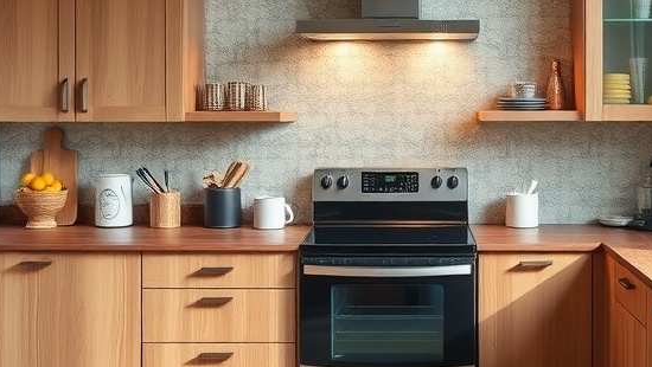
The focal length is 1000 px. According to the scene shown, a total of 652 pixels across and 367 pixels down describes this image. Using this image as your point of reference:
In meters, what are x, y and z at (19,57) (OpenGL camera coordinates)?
(-1.20, 0.50, -3.97)

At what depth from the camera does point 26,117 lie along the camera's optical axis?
13.1 feet

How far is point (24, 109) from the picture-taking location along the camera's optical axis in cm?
399

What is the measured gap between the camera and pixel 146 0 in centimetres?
389

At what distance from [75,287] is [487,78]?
1.84m

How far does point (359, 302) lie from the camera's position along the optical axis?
142 inches

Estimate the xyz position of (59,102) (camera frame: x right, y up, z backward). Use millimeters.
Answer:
(-1040, 319, -3950)

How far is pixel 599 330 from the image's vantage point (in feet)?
11.7

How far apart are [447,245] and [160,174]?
4.53 ft

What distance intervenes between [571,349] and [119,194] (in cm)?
190

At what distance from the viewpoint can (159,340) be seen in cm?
369

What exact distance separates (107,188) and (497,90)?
1656 mm

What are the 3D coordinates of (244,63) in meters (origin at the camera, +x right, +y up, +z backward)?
(-0.34, 0.51, -4.22)

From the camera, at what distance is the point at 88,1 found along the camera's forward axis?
3922 mm

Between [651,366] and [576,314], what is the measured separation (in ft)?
2.39

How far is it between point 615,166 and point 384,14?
1.17 metres

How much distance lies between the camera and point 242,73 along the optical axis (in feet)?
13.8

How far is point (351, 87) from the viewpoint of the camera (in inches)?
165
